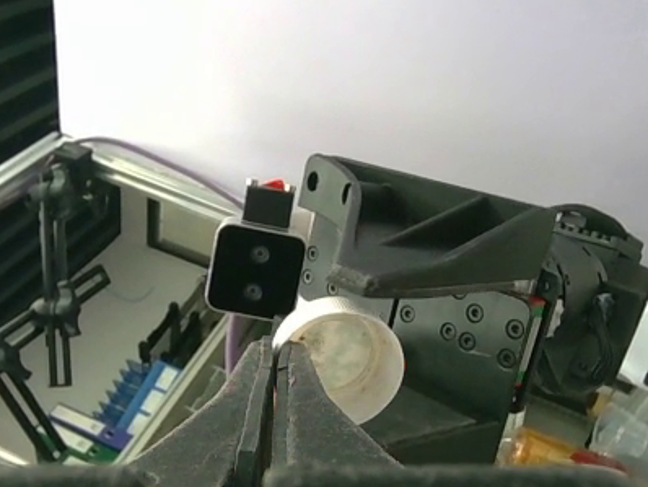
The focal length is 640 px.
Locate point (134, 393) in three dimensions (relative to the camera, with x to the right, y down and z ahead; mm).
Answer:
(-854, 674, 2819)

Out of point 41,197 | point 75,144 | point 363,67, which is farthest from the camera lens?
point 75,144

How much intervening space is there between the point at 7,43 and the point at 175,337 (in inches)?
61.03

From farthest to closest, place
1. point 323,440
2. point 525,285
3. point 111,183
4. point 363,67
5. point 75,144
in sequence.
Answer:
point 111,183
point 75,144
point 363,67
point 525,285
point 323,440

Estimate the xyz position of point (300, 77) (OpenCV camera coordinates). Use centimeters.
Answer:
(-2.9, -19.9, 77.6)

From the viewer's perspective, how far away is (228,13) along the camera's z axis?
0.763 m

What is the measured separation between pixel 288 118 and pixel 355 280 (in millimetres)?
692

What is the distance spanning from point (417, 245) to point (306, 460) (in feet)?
0.322

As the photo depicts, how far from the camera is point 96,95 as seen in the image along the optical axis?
35.49 inches

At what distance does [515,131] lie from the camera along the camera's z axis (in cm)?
72.2

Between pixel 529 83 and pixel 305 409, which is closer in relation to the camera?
pixel 305 409

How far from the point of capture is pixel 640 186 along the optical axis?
70.7 centimetres

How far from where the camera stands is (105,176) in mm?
952

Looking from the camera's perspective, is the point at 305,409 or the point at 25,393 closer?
the point at 305,409

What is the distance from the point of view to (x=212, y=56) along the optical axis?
801 mm

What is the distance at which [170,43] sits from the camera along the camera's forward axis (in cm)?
81.2

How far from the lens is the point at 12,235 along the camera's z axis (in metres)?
3.231

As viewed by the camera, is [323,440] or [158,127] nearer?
[323,440]

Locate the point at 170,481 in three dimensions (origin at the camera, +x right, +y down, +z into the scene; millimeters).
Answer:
(-17, 27, 71)

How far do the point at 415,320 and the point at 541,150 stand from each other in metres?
0.556

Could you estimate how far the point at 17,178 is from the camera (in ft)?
2.775

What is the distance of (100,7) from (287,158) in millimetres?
307

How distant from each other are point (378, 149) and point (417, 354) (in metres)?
0.588
